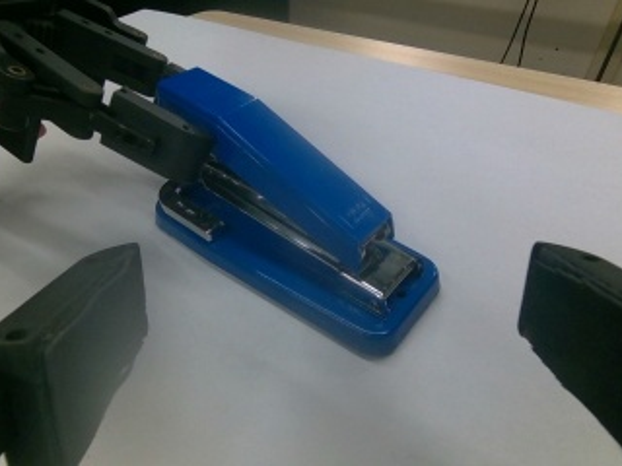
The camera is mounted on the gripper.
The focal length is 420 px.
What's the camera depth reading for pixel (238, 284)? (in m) 0.177 metres.
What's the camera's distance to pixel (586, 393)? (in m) 0.072 metres.
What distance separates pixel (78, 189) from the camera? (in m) 0.233 metres.
